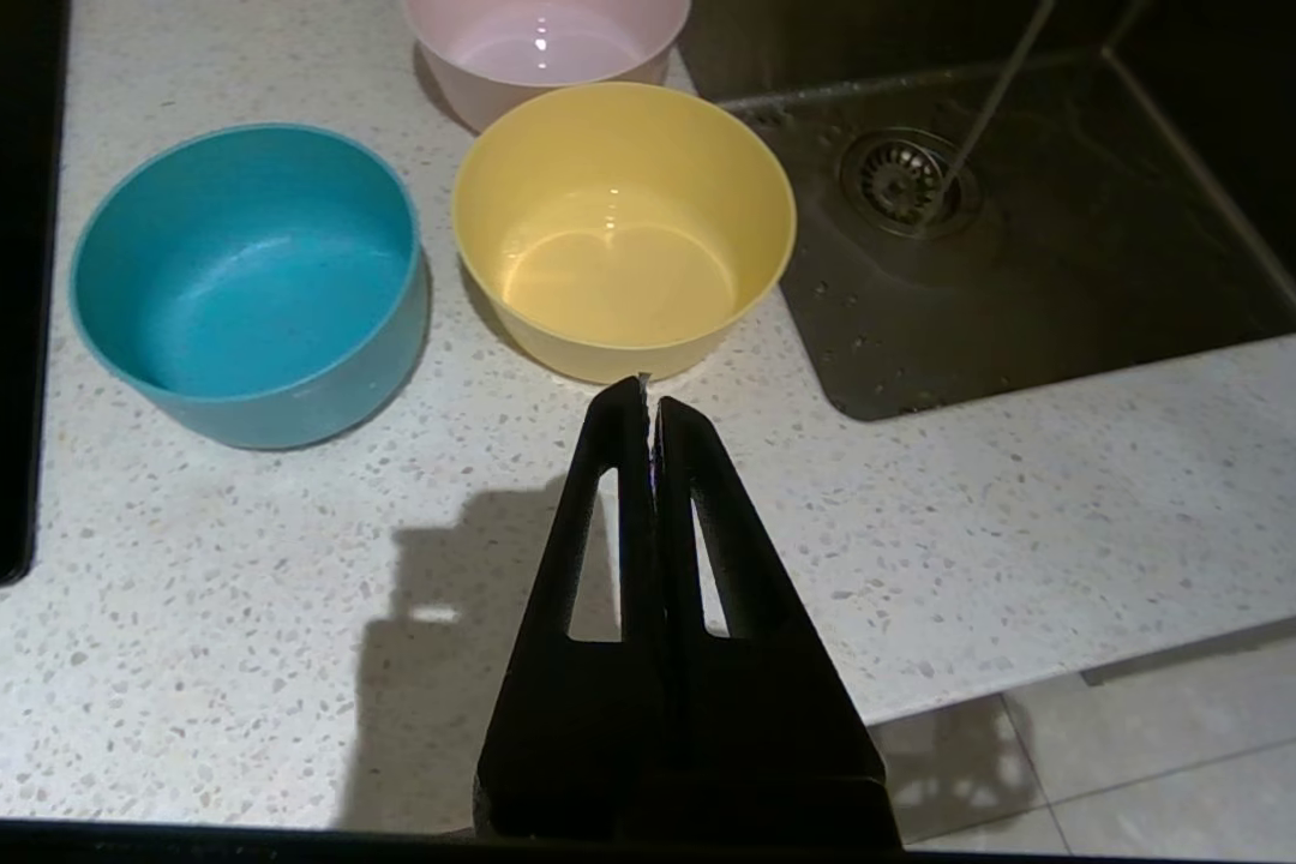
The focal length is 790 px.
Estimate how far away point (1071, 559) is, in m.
0.277
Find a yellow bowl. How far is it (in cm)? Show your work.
Position in the image: (621, 193)
Opposite edges: (507, 115), (729, 327)
Apparent size = sqrt((729 - 507)^2 + (327 - 115)^2) = 307 px
Physical size: about 11.9 cm
Depth = focal length * physical size / apparent size = 790 * 11.9 / 307 = 30.6 cm
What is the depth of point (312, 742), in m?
0.248
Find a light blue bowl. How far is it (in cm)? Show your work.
Position in the image: (247, 283)
Opposite edges: (221, 131), (275, 447)
Apparent size = sqrt((275 - 221)^2 + (447 - 131)^2) = 321 px
Physical size: about 12.0 cm
Depth = focal length * physical size / apparent size = 790 * 12.0 / 321 = 29.5 cm
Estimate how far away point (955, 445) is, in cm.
29.6
